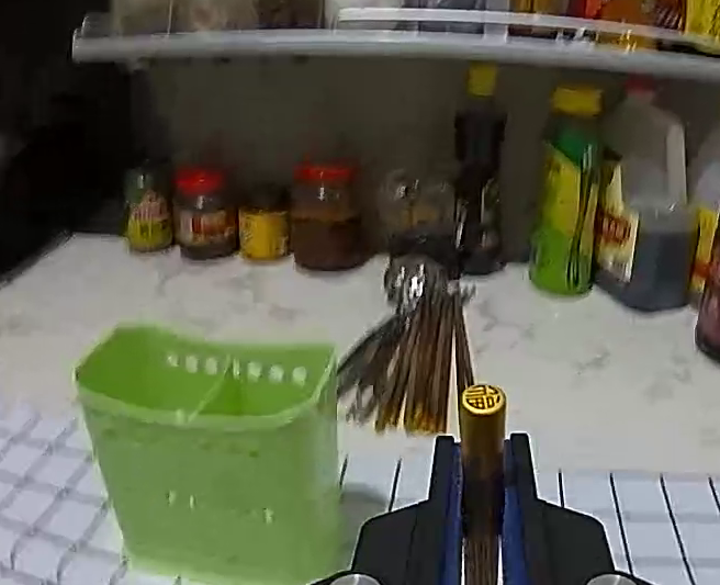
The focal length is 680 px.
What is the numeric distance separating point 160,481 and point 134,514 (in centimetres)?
4.2

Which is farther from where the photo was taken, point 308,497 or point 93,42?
point 93,42

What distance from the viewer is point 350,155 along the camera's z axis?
0.841 m

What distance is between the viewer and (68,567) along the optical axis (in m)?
0.384

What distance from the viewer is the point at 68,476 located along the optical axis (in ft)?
1.545

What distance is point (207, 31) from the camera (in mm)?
717

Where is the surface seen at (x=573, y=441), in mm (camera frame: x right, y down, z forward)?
(167, 120, 510)

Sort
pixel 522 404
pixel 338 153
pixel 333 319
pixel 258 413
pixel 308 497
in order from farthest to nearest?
pixel 338 153, pixel 333 319, pixel 522 404, pixel 258 413, pixel 308 497

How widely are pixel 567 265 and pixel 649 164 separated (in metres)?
0.150

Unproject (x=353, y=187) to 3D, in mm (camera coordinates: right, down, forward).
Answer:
(-9, -125, 801)

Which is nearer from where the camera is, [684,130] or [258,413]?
[258,413]

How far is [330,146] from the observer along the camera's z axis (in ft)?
2.765

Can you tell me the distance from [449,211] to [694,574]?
51.5 centimetres

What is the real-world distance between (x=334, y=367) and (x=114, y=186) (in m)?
0.675

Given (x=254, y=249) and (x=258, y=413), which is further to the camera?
(x=254, y=249)

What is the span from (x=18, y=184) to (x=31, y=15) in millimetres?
233

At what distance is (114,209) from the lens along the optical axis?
929mm

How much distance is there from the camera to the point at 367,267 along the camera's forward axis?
0.849 metres

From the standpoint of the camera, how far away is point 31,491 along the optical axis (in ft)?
1.482

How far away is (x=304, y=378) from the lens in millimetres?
399

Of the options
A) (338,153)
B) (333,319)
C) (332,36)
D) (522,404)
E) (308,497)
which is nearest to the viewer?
(308,497)

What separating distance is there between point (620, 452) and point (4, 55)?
3.053ft

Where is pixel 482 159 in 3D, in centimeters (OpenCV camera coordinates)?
(14.0, -15.5, 76.9)
